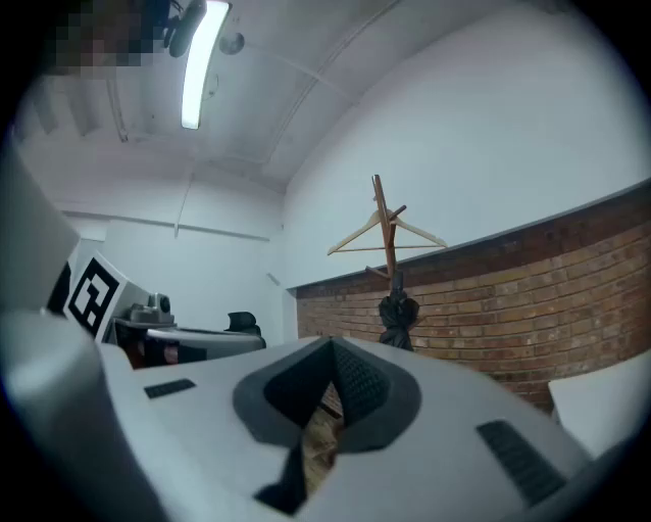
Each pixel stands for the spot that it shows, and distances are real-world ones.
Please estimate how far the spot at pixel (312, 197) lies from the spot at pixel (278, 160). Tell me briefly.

Close to 0.93 meters.

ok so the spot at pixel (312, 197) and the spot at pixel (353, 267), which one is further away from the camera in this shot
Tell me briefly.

The spot at pixel (312, 197).

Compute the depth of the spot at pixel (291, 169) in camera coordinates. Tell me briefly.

Depth: 2.07 meters.

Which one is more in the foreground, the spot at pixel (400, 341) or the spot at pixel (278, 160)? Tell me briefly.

The spot at pixel (400, 341) sits closer.

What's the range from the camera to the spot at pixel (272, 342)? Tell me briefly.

About 1.79 meters from the camera.

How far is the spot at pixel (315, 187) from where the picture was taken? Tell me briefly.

Approximately 1.61 meters.

